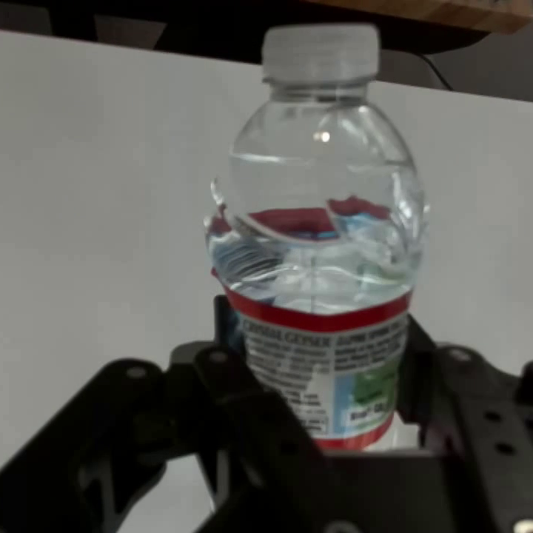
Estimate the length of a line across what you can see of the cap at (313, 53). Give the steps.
Actual size: about 2.7 cm
Edges: (262, 54), (378, 52)
Size in the image = sqrt((378 - 262)^2 + (54 - 52)^2) = 116 px
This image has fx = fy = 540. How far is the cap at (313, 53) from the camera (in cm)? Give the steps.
Depth = focal length * actual size / size in the image = 540 * 2.7 / 116 = 12.6 cm
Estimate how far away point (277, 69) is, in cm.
12.8
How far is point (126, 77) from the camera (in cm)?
29.6
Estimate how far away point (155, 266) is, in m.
0.273
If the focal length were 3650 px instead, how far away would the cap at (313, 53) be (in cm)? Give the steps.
Depth = focal length * actual size / size in the image = 3650 * 2.7 / 116 = 85.0 cm
